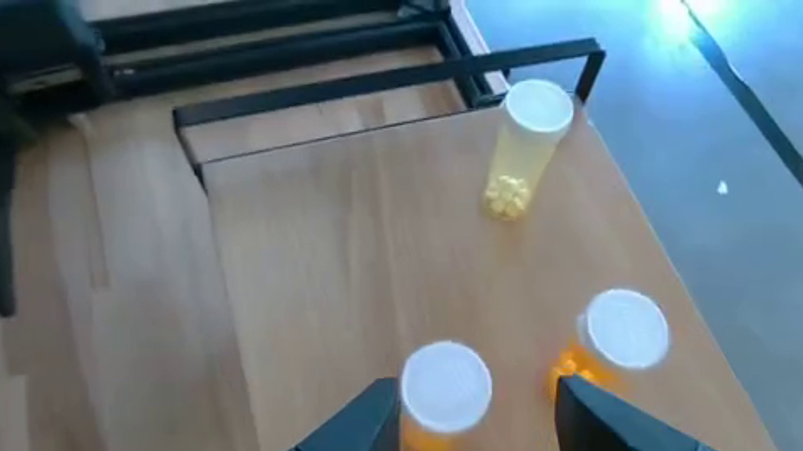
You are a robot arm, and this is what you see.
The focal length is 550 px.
The gripper is, relative to the yellowish bottle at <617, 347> in this image, on the left.
Taking the white cap at <445, 372> as reference, the yellowish bottle appears on the right side in the photo.
